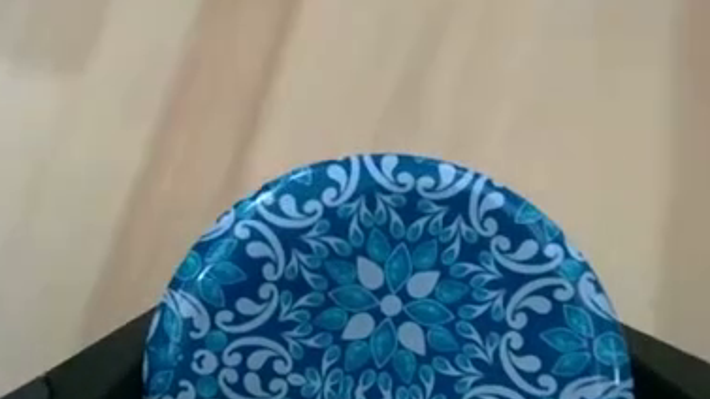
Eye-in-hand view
Distance, the spot at (x=132, y=300) to the blue patterned candle stick holder at (x=388, y=362)? 7.7 cm
whats closer to the camera the blue patterned candle stick holder at (x=388, y=362) or the spot at (x=526, y=140) The blue patterned candle stick holder at (x=388, y=362)
From the camera's point of view, is the spot at (x=117, y=209) or the spot at (x=149, y=371) farther away? The spot at (x=117, y=209)
Find the distance between the spot at (x=132, y=300) and the camera. 13.1 cm
farther from camera: the spot at (x=161, y=19) than the spot at (x=149, y=396)? Return a boolean. True
Tell me the distance between the camera and the spot at (x=682, y=356). 8.4 cm
How far would I have to move to get from the spot at (x=161, y=19) to the spot at (x=149, y=371) in a straight line? 11.0 cm
